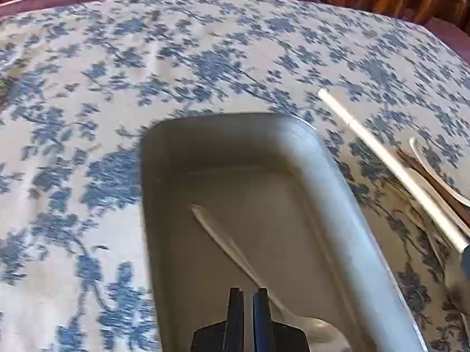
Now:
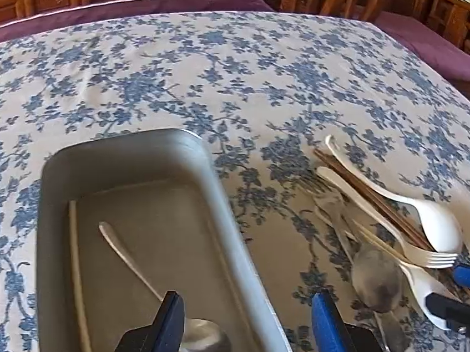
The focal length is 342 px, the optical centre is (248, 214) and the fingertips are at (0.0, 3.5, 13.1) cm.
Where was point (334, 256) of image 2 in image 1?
[425, 258]
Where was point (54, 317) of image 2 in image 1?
[161, 314]
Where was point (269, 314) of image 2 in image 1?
[403, 313]
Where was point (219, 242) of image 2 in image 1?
[324, 236]
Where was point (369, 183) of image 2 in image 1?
[448, 188]
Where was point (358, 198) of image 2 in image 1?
[441, 202]
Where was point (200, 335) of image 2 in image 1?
[326, 336]
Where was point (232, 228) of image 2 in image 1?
[355, 221]
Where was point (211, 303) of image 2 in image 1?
[317, 300]
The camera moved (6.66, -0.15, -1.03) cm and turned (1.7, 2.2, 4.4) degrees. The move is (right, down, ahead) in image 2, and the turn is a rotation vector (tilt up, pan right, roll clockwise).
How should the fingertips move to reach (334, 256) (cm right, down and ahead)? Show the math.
Same point in image 1: (425, 258)
Lens distortion: too large to triangulate
Depth by eye: about 25.9 cm
Right of the camera: about 6.7 cm
Down from the camera: about 3.3 cm
From the fingertips = (right, down, depth) - fingertips = (6.7, 3.3, 25.9) - (0.0, 3.5, 13.1) = (6.7, -0.2, 12.8) cm
Between the fingers? no
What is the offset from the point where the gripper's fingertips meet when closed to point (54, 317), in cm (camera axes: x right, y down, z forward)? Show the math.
Same point in image 1: (161, 314)
Lens distortion: too large to triangulate
Depth by eye: about 16.8 cm
Right of the camera: about -11.2 cm
Down from the camera: about 6.0 cm
From the fingertips = (right, down, depth) - fingertips = (-11.2, 6.0, 16.8) - (0.0, 3.5, 13.1) = (-11.2, 2.5, 3.7) cm
Between the fingers? no
